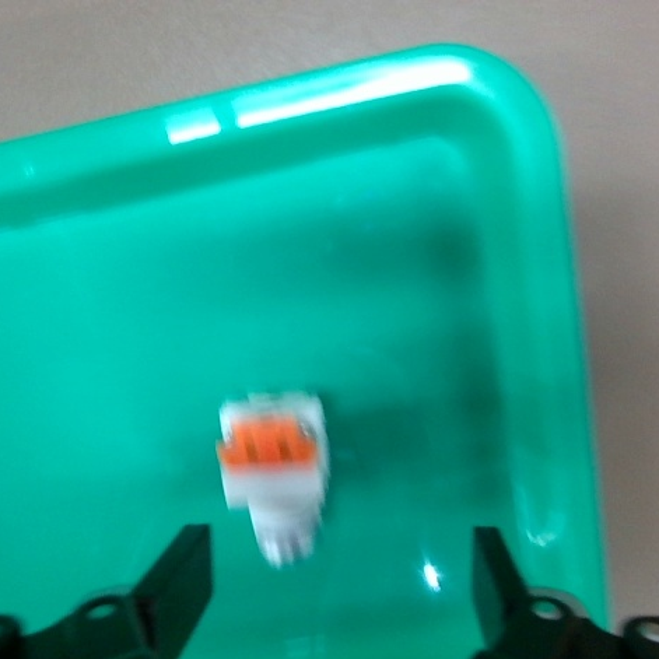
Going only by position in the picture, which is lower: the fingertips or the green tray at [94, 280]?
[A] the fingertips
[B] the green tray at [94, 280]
A
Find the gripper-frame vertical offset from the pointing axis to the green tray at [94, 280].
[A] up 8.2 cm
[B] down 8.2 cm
A
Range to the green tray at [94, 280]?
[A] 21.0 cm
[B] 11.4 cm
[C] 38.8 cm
A
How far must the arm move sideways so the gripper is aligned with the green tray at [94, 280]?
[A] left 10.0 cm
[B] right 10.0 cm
A
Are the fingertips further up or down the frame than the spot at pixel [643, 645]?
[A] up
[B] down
A
